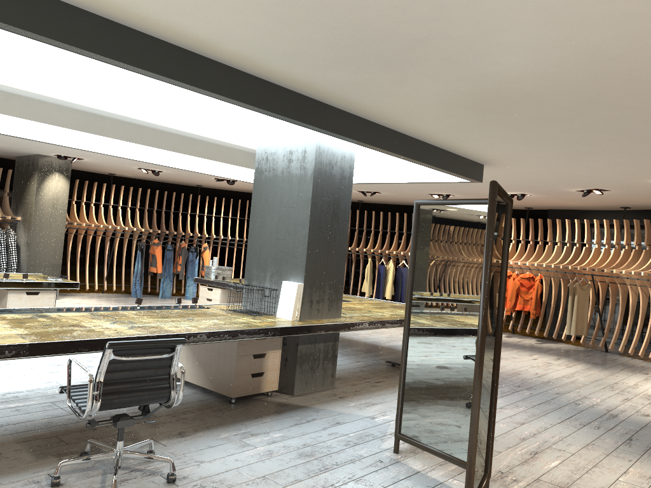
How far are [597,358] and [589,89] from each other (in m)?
7.04

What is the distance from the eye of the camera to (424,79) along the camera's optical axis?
417cm

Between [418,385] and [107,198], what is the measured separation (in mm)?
18050

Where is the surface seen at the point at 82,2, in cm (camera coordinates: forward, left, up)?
(331, 143, 136)

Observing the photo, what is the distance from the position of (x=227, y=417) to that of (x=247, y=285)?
5.16 ft

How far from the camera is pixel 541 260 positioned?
1163 centimetres

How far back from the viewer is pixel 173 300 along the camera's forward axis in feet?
42.0

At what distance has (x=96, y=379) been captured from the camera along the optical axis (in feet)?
10.1

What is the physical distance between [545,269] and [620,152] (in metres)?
6.13

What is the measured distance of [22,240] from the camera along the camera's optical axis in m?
10.9

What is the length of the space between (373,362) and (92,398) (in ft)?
16.4

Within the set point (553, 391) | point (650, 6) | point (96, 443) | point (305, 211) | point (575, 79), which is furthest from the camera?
point (553, 391)

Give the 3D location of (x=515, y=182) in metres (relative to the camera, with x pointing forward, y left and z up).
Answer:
(8.84, -2.98, 0.82)

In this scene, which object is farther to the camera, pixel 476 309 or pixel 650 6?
pixel 476 309

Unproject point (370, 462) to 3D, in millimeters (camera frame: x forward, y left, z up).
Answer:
(3958, -315, -1601)

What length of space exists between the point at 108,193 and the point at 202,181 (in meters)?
8.36

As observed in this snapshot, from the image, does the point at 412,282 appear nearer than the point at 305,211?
Yes

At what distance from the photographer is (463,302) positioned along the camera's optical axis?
383cm

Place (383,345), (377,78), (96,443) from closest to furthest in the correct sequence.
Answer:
(96,443) < (377,78) < (383,345)

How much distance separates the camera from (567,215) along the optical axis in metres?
12.1

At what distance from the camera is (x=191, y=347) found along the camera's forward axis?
549 cm

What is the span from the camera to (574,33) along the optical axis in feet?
10.3
